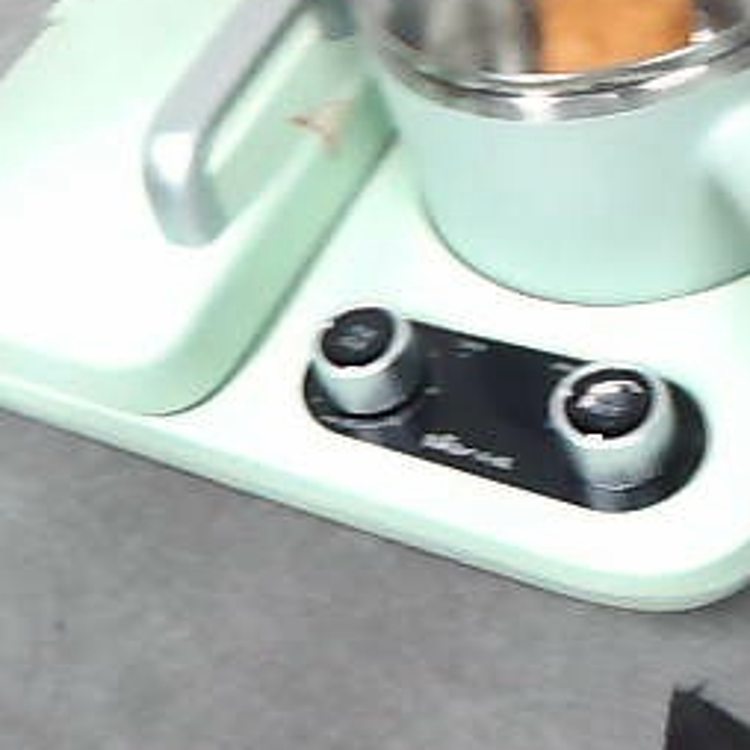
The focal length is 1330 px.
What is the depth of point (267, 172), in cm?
46.3
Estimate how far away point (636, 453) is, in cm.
37.3
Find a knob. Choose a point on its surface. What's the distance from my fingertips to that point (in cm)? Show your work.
Where the fingertips would meet: pixel (294, 743), depth ~ 12.3 cm
Knob: pixel (367, 361), depth ~ 41.7 cm
Forward = object depth - fingertip depth = 41.7 - 12.3 = 29.4 cm
Right of the fingertips ~ 2.5 cm
Down from the fingertips ~ -4.9 cm
Distance = sqrt(forward**2 + right**2 + down**2) = sqrt(29.4**2 + 2.5**2 + (-4.9)**2) = 29.9 cm
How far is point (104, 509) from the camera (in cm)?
51.3
